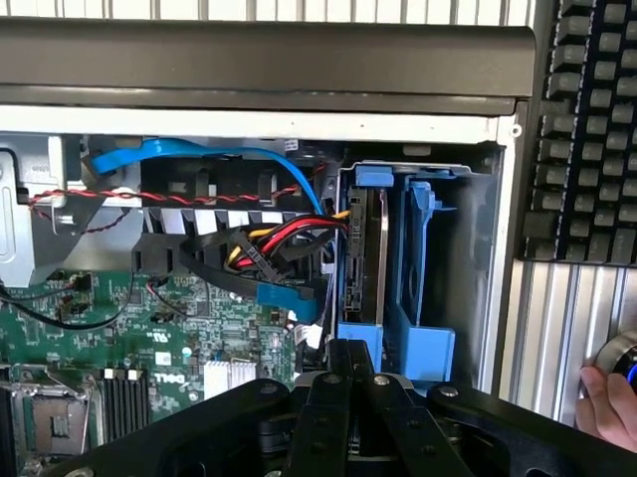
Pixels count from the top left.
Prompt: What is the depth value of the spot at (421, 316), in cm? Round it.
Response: The camera is 23 cm from the spot at (421, 316).

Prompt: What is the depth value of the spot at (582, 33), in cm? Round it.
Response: The camera is 28 cm from the spot at (582, 33).

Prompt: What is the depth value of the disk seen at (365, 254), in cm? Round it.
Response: The camera is 19 cm from the disk seen at (365, 254).

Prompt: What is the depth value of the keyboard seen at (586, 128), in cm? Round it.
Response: The camera is 29 cm from the keyboard seen at (586, 128).

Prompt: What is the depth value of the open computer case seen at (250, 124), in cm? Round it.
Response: The camera is 16 cm from the open computer case seen at (250, 124).

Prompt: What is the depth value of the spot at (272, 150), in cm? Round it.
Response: The camera is 20 cm from the spot at (272, 150).

